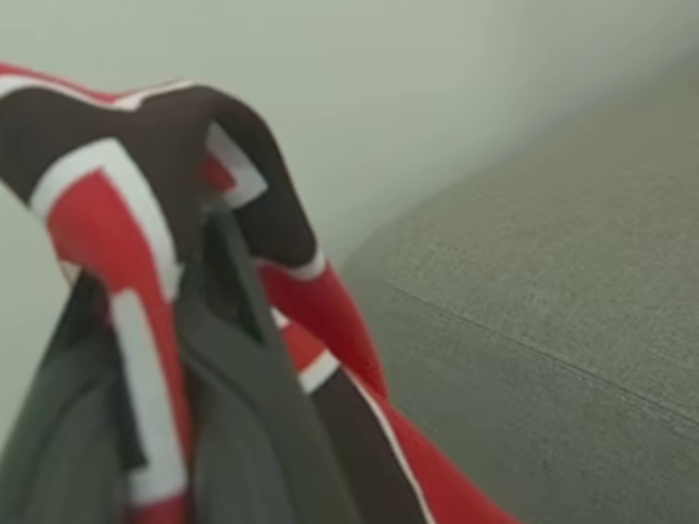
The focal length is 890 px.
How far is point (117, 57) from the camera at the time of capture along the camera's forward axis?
0.628 m

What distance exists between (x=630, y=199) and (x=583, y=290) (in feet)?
0.389

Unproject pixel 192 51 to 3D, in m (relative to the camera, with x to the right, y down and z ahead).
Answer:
(-0.121, -0.166, 0.675)

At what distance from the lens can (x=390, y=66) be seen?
0.841 metres

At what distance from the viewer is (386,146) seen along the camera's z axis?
86.9cm

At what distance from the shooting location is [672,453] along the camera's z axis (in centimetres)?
52.7

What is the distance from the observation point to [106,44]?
0.617m

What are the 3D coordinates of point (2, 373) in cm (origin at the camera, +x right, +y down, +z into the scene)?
(-25.8, 8.7, 63.3)

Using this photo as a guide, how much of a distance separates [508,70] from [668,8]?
0.322 metres

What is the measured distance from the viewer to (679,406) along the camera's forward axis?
53.2 centimetres

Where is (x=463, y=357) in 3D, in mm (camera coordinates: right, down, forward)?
(71, 61, 606)

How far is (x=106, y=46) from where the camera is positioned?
618 mm

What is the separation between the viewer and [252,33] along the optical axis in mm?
712

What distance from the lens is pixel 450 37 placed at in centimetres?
89.0
